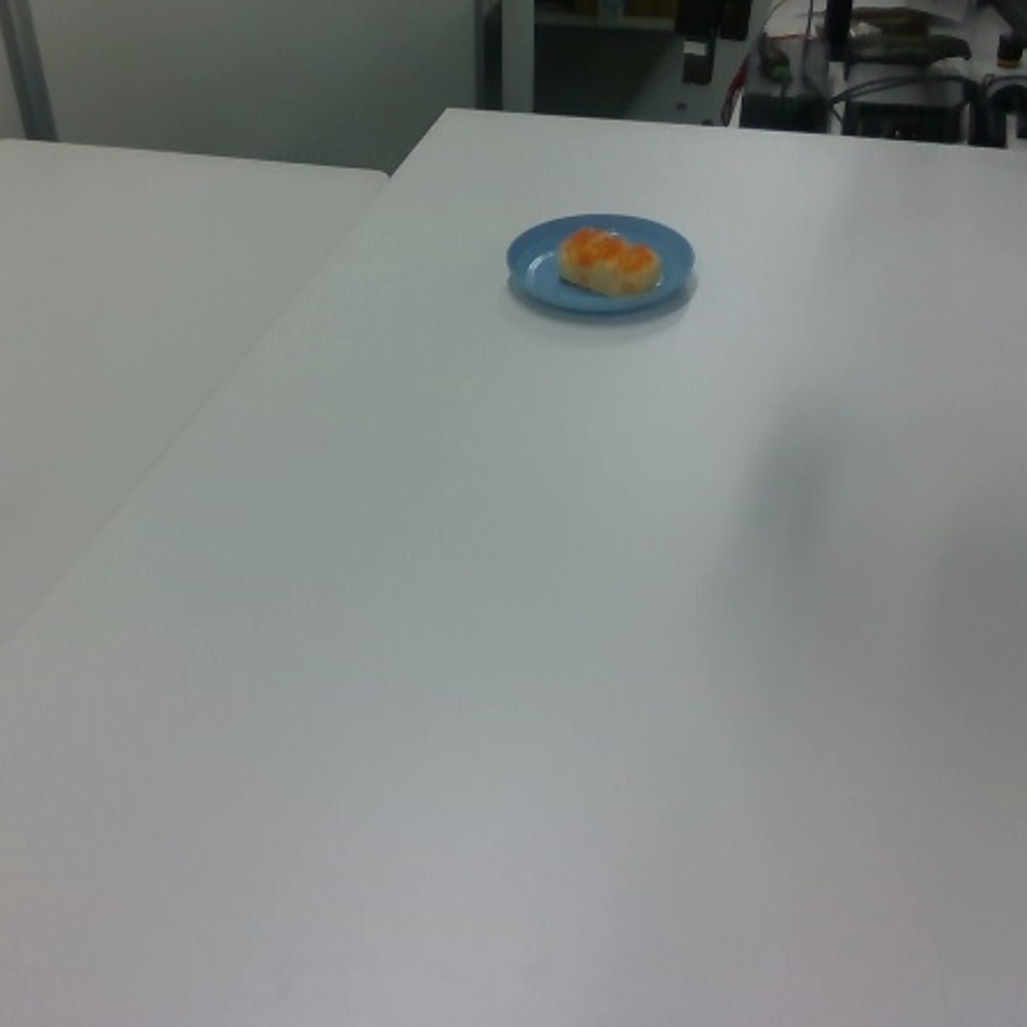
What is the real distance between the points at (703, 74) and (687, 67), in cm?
1.3
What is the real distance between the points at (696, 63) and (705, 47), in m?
0.015
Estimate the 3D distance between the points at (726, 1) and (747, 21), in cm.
9.7
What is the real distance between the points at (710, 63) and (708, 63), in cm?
0.2
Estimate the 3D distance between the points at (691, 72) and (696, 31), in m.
0.044
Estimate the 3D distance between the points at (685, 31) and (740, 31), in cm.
12.5
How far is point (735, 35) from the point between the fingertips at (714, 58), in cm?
4.4
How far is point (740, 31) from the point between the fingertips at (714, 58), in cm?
4.5
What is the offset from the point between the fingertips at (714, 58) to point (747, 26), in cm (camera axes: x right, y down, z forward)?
3.0, -3.1, 1.7
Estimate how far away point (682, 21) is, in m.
1.045
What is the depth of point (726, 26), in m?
1.151
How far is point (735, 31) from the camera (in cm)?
114.9
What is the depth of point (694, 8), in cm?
106.2
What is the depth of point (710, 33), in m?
1.043
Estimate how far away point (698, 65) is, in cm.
107.7
